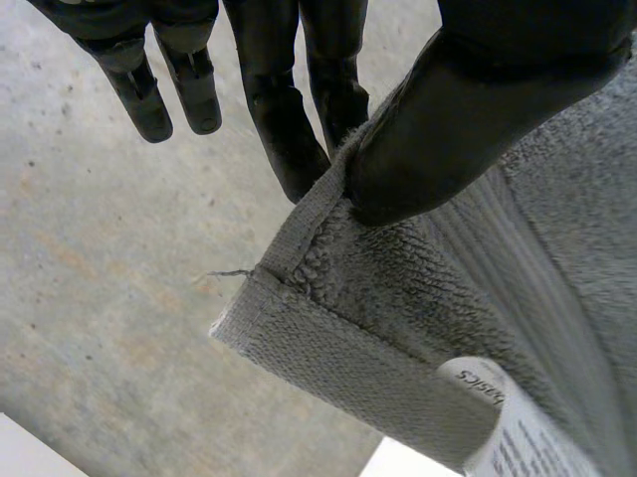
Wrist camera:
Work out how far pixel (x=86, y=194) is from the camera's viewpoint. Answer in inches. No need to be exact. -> roughly 25 inches
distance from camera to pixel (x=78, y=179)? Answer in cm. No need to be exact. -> roughly 63 centimeters
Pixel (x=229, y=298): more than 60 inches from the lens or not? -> no
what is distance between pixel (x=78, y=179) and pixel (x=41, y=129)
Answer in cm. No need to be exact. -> roughly 10 centimeters
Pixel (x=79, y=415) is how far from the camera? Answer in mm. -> roughly 585 millimeters
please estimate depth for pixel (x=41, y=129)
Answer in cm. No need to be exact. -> roughly 63 centimeters
